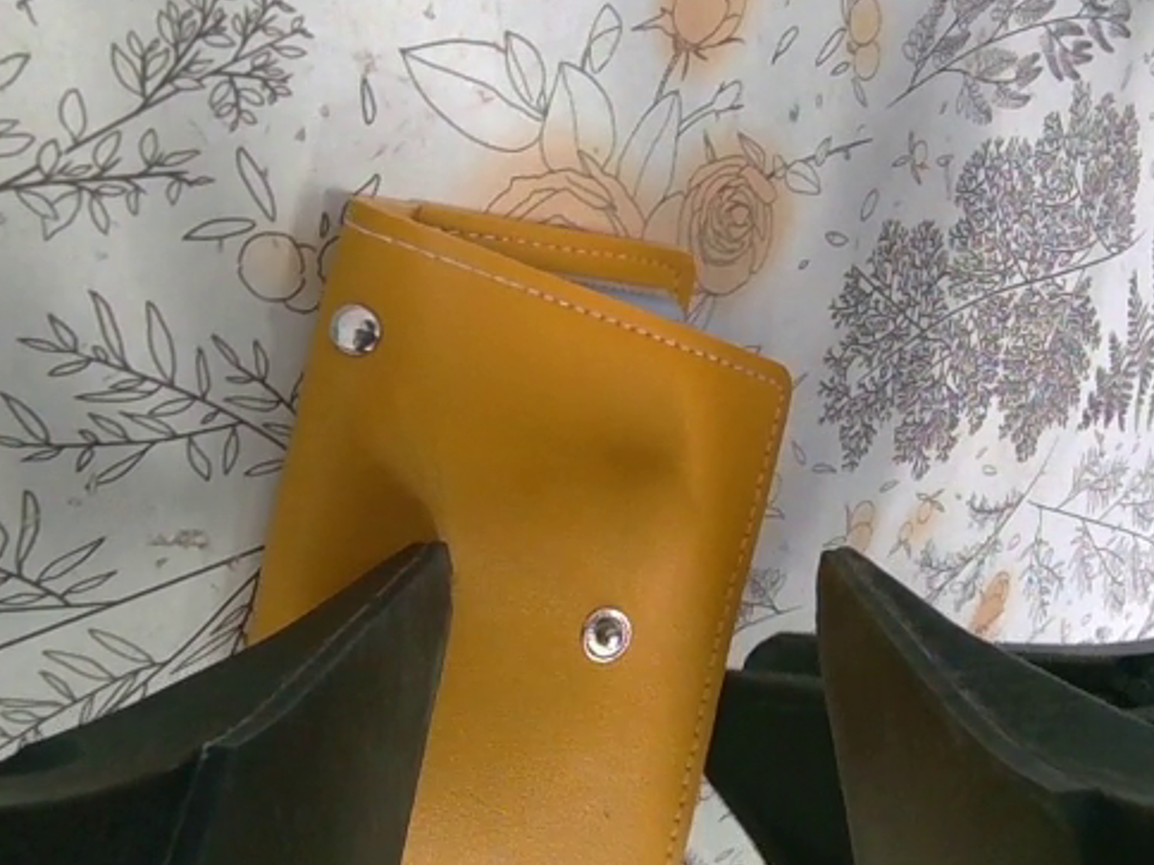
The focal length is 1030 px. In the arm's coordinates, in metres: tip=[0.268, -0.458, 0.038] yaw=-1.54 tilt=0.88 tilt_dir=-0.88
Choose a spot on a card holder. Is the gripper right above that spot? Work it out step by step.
Card holder: pixel (540, 425)
Spot straight below the gripper: (586, 540)
Gap right in the picture ≈ -0.004 m
Gap up in the picture ≈ 0.019 m
Picture right, in the arm's axes = (cos(yaw), sin(yaw)) = (cos(-1.54), sin(-1.54)) = (0.031, -1.000)
Picture up, in the arm's axes = (-sin(yaw), cos(yaw)) = (1.000, 0.031)
Move = gap right × picture right + gap up × picture up = -0.004 × (0.031, -1.000) + 0.019 × (1.000, 0.031) = (0.019, 0.005) m
Goal = tip + move = (0.268, -0.458) + (0.019, 0.005) = (0.287, -0.453) m
Distance to move = √(0.019² + 0.005²) = 0.01965 m
Lined up (within 0.02 m)? 0.01965 < 0.02, so yes
